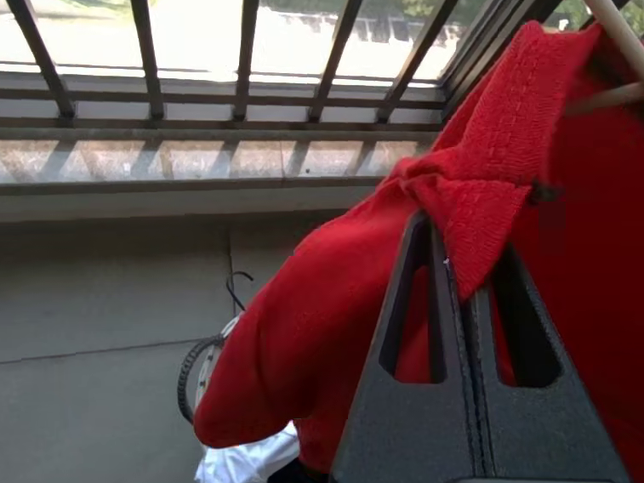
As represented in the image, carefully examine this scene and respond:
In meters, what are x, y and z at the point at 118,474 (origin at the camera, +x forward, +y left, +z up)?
(1.111, 0.381, -0.445)

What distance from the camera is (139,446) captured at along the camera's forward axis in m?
1.132

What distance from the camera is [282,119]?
1.020 meters

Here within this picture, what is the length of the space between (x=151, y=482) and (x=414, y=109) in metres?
0.889

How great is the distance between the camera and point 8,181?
3.153ft

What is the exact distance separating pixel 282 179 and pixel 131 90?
11.38 inches

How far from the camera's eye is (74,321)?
1182mm

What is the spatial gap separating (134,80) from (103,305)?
483 mm

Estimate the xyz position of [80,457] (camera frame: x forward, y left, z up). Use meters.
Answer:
(1.109, 0.448, -0.408)

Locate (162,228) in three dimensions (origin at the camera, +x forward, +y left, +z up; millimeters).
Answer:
(1265, 340, 29)

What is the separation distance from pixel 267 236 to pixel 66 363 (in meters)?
0.469

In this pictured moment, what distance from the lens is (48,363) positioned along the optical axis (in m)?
1.153

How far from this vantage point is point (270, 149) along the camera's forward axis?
106.3 cm

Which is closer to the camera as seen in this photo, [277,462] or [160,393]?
[277,462]

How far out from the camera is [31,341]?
115.9 cm

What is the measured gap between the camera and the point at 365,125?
105.8cm

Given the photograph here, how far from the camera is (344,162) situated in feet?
3.560

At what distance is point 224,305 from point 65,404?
34.4cm

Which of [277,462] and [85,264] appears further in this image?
[85,264]

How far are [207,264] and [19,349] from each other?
0.381 m
